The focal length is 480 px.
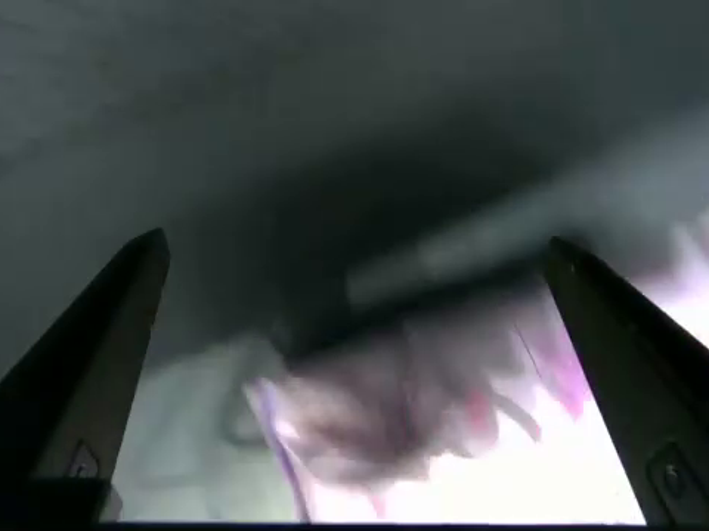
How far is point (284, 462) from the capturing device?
10.57 inches

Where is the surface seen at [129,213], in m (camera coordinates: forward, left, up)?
(0.301, 0.144, 0.033)

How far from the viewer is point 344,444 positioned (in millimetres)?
269

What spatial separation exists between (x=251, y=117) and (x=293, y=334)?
0.143 m

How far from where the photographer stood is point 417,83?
1.034 feet

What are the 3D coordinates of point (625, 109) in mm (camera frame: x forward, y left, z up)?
(302, -161, 93)

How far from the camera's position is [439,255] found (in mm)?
299

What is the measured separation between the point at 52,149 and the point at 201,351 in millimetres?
172

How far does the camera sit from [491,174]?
30.5 centimetres

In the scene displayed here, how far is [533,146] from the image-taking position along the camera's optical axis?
306 millimetres

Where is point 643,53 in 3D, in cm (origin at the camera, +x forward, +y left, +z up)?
(30.7, -17.4, 12.8)

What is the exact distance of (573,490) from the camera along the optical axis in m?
0.262

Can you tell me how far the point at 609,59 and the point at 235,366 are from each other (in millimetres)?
293

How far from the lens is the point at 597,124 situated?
30.4 cm

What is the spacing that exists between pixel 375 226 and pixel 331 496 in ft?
0.518

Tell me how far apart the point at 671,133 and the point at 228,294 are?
0.278m

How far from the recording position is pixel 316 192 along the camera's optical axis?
0.997 ft

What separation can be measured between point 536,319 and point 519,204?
0.072 metres
